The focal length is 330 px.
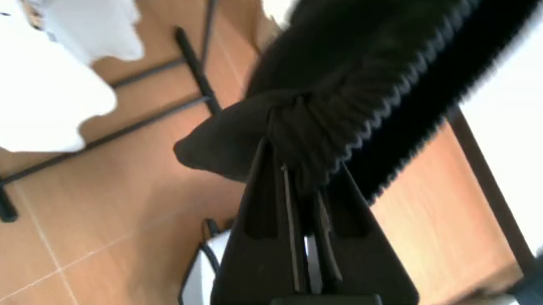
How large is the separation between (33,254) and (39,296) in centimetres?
13.4

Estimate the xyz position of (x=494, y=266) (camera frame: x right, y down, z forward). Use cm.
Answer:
(101.2, 51.9, 149.7)

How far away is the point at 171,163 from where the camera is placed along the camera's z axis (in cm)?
118.8

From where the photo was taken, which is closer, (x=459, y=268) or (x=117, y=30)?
(x=117, y=30)

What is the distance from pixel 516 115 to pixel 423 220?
546 mm

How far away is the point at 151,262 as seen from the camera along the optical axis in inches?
44.38

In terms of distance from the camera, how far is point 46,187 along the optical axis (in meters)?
1.078

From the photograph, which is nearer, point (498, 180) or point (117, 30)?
point (117, 30)

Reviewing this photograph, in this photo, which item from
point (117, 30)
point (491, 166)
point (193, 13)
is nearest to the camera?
point (117, 30)

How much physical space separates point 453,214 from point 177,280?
1208 millimetres

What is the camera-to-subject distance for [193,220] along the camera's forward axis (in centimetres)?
118.0

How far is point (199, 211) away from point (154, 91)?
46.4 cm

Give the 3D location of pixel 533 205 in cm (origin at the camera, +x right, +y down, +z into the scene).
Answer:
(110.5, 22.3, 139.1)

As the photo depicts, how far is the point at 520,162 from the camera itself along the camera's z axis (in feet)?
4.408

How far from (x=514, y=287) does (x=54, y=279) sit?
121.2cm

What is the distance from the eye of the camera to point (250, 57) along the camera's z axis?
1.312 m

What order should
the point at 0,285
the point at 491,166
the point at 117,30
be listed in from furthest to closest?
the point at 491,166, the point at 0,285, the point at 117,30

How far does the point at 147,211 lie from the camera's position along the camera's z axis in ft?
3.761

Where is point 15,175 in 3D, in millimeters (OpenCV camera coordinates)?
(-827, 73, 1051)

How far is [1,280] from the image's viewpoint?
101.4 centimetres

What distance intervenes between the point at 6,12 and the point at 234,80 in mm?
903

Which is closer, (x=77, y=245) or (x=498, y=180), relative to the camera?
(x=77, y=245)

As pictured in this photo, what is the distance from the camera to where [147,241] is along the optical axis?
3.719ft
